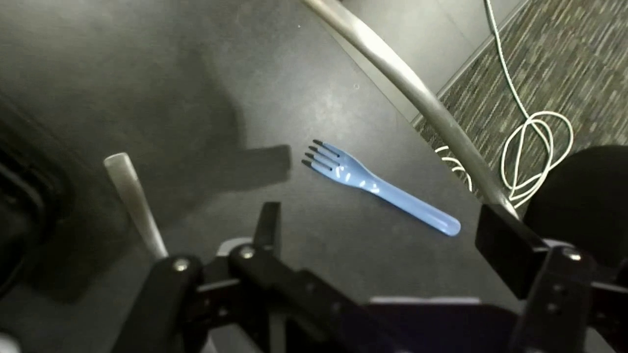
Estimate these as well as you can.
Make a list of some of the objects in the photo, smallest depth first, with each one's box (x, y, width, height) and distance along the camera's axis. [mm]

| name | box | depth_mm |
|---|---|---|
| black plastic object | [0, 97, 72, 200] | 212 |
| silver metal utensil handle | [104, 152, 64, 107] | 274 |
| blue plastic fork | [302, 140, 159, 96] | 317 |
| curved metal tube | [303, 0, 216, 219] | 377 |
| white cable | [485, 0, 89, 208] | 1405 |

